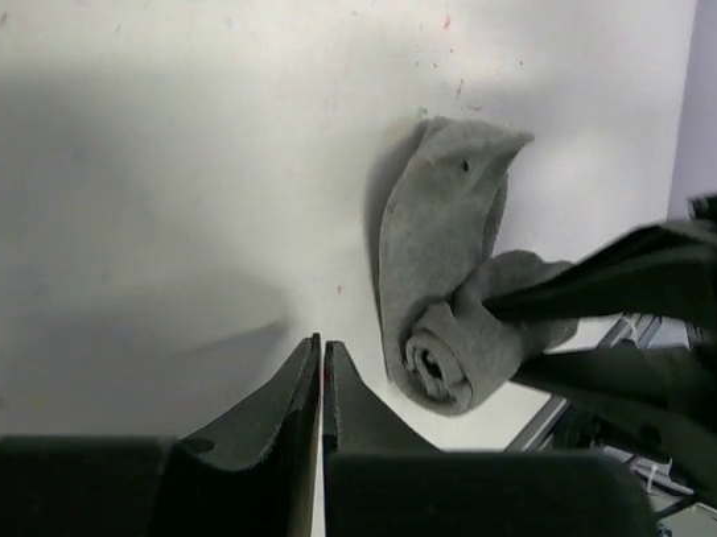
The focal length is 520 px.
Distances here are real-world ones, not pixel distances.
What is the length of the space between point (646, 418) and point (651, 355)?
0.040m

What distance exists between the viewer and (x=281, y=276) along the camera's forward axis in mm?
162

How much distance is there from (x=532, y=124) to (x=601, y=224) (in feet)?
0.578

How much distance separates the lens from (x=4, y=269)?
102mm

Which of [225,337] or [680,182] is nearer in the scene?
[225,337]

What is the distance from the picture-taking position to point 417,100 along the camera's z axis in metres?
0.204

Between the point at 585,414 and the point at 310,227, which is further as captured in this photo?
the point at 585,414

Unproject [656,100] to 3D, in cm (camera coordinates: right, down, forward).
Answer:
(28.2, -15.8, 49.8)

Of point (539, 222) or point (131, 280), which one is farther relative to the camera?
point (539, 222)

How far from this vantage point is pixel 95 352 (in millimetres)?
119

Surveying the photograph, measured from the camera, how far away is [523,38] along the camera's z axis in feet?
0.870

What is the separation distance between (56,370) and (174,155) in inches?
2.27

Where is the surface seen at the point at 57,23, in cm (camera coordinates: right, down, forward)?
(-6.1, -5.0, 10.4)

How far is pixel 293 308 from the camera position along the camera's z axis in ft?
0.553

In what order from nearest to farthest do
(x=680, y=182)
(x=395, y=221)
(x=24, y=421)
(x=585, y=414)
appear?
(x=24, y=421)
(x=395, y=221)
(x=585, y=414)
(x=680, y=182)

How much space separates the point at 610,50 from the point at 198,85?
1.116ft

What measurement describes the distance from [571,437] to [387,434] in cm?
38.6

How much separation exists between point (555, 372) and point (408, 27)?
14.3 centimetres

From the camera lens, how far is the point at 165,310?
13.2cm

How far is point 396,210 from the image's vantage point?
193 mm

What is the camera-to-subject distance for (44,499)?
0.102ft

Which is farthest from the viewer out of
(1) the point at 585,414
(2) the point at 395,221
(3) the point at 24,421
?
(1) the point at 585,414

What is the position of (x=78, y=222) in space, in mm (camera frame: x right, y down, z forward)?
(-62, -10, 112)
